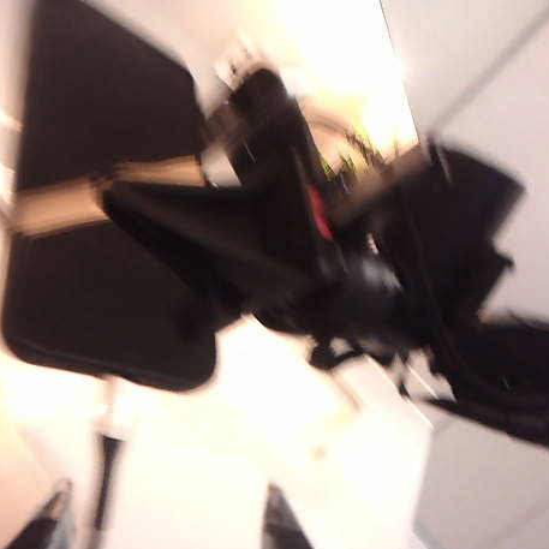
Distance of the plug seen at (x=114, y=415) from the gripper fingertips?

The gap is 7.6 centimetres.

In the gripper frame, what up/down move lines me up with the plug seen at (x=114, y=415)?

The gripper should go 3.6 centimetres down.

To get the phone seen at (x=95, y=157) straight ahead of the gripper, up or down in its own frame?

Go up.

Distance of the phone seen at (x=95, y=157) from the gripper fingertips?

The gap is 14.0 centimetres.

